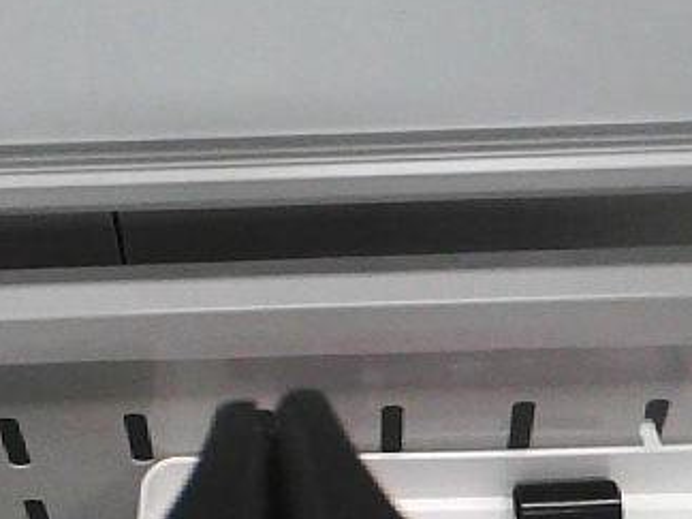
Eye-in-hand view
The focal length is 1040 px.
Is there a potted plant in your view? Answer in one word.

No

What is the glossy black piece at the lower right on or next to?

The glossy black piece is on the white tray-like object with a rounded corner.

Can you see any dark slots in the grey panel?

Yes, there are several dark slots in the grey panel.

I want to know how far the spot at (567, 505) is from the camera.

about 33.9 cm

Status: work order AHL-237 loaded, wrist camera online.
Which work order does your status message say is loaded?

Work order AHL-237

